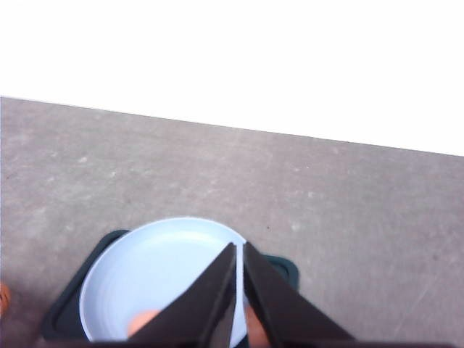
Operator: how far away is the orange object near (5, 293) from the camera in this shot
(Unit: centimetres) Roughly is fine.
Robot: Depth: 33 centimeters.
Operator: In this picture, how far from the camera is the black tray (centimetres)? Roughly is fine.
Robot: The depth is 36 centimeters.
